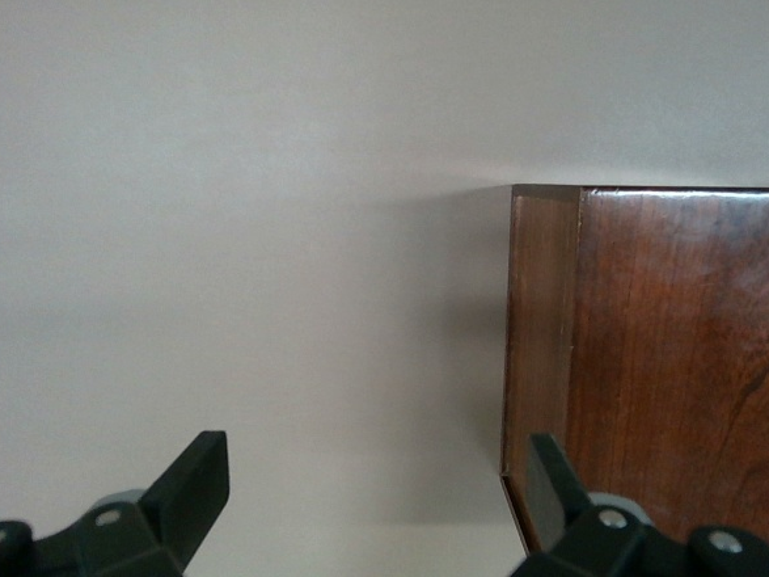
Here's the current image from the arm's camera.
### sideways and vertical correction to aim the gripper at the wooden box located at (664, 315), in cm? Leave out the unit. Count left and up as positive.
-19.1, +1.2

